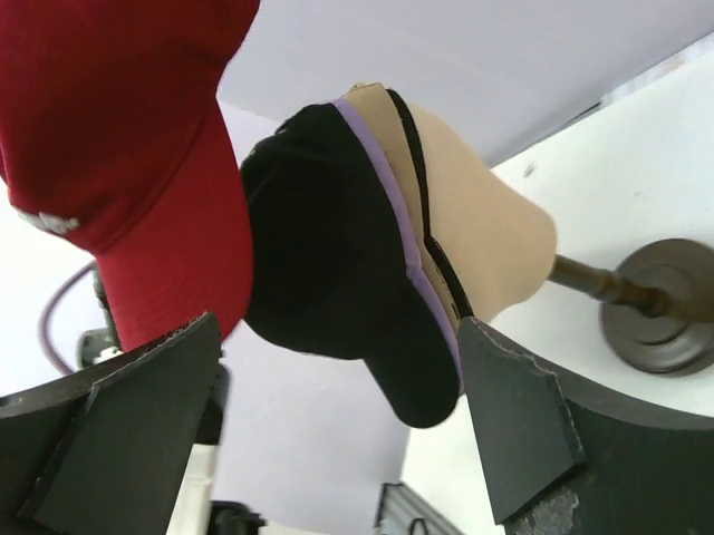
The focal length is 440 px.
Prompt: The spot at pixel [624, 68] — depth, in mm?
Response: Approx. 641mm.

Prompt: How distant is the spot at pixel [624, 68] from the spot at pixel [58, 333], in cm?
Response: Approx. 107.3cm.

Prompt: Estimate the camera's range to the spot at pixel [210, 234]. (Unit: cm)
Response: Approx. 20.9cm.

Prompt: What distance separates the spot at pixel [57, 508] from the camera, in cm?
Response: Approx. 7.0cm.

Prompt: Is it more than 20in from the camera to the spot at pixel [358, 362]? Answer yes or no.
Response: Yes.

